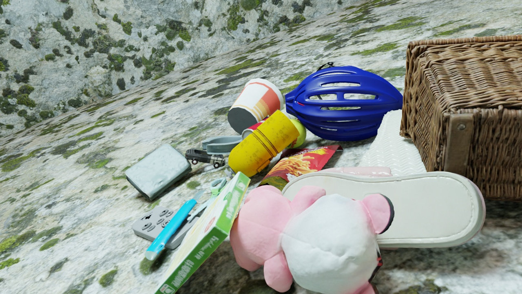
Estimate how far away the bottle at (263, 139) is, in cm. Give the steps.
Edges: (231, 171), (290, 119)
Physical size parallel to the image plane: about 16.0 cm
Size in the image = sqrt((290 - 231)^2 + (171 - 119)^2) = 79 px
Focal length: about 370 px
Depth = focal length * physical size / size in the image = 370 * 16.0 / 79 = 74.9 cm
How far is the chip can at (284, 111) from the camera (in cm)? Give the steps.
Edges: (241, 135), (294, 116)
Physical size parallel to the image plane: about 13.4 cm
Size in the image = sqrt((294 - 241)^2 + (135 - 116)^2) = 56 px
Depth = focal length * physical size / size in the image = 370 * 13.4 / 56 = 88.5 cm
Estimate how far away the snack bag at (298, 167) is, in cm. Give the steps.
Edges: (257, 186), (338, 145)
Physical size parallel to the image plane: about 17.2 cm
Size in the image = sqrt((338 - 257)^2 + (186 - 145)^2) = 91 px
Depth = focal length * physical size / size in the image = 370 * 17.2 / 91 = 69.9 cm
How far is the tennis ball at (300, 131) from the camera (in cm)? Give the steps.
Edges: (296, 119), (294, 148)
Physical size parallel to the image plane: about 6.4 cm
Size in the image = sqrt((296 - 294)^2 + (148 - 119)^2) = 29 px
Depth = focal length * physical size / size in the image = 370 * 6.4 / 29 = 81.7 cm
